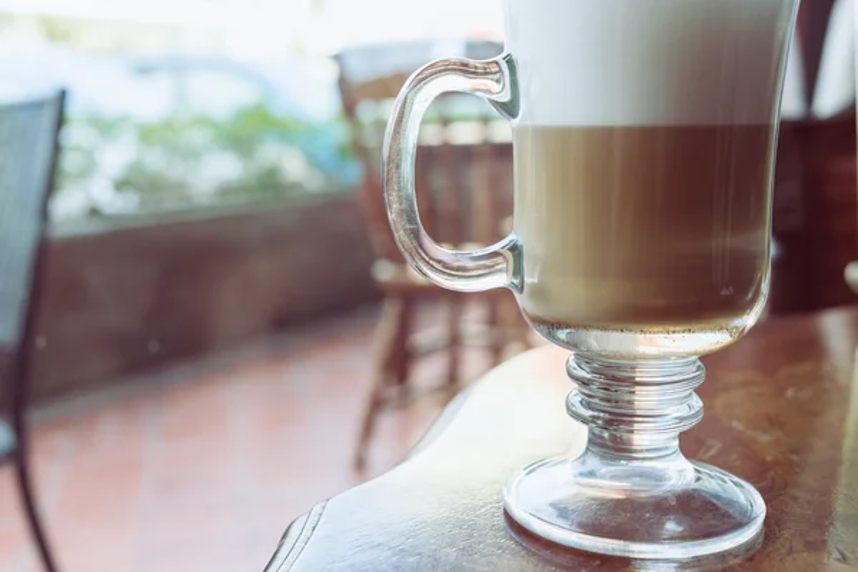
1. Which is the more faraway one, the spot at pixel x=392, y=169 or the chair leg at x=381, y=372?
chair leg at x=381, y=372
2. Figure out whether the spot at pixel x=452, y=445 or the wooden chair at x=445, y=212 is nearer the camera.
spot at pixel x=452, y=445
3. Quick one: depth of the spot at pixel x=322, y=203, in meters?
4.50
4. 6 m: is the spot at pixel x=328, y=129 farther than that from the camera?
no
